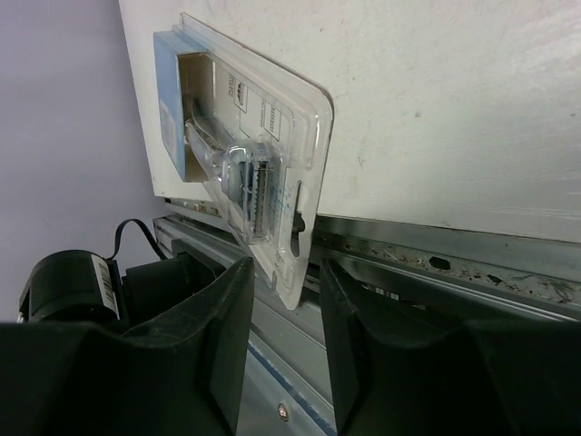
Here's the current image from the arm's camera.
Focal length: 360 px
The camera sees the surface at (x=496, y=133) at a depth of 7.0cm.
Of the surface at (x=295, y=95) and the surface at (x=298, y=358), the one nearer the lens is the surface at (x=295, y=95).
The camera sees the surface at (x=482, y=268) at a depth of 10.1cm.
